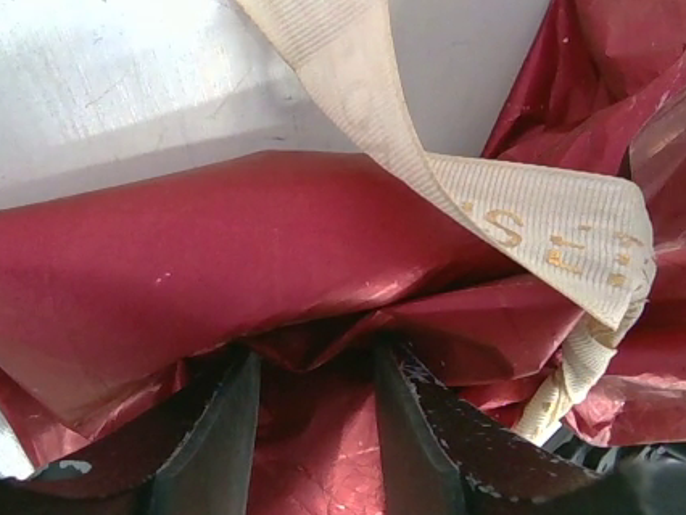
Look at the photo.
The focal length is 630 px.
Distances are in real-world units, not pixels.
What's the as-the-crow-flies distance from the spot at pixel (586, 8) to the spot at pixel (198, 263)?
Approximately 12.0 cm.
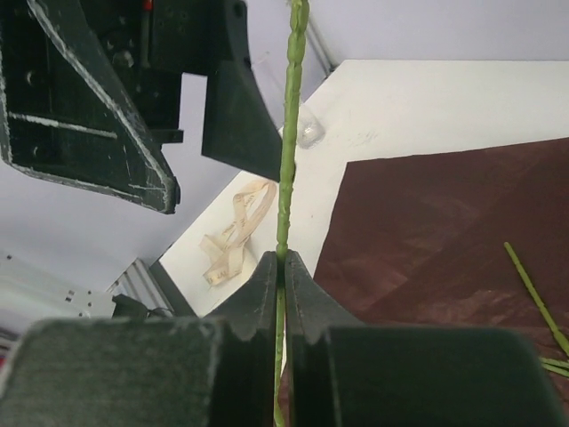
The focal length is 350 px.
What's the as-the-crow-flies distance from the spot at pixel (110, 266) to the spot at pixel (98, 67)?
Approximately 80.3 cm.
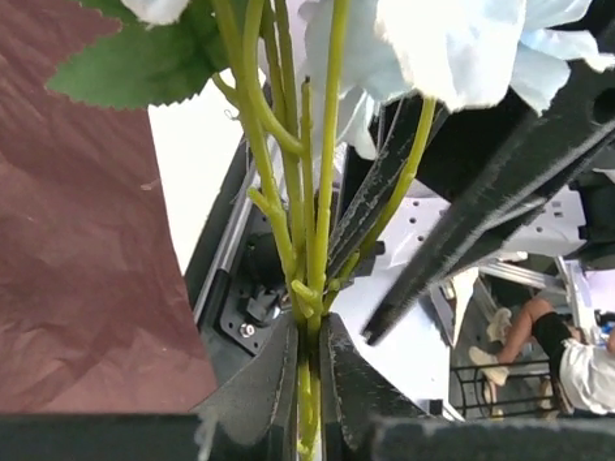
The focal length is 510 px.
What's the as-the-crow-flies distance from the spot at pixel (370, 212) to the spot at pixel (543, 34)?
Approximately 6.1 cm.
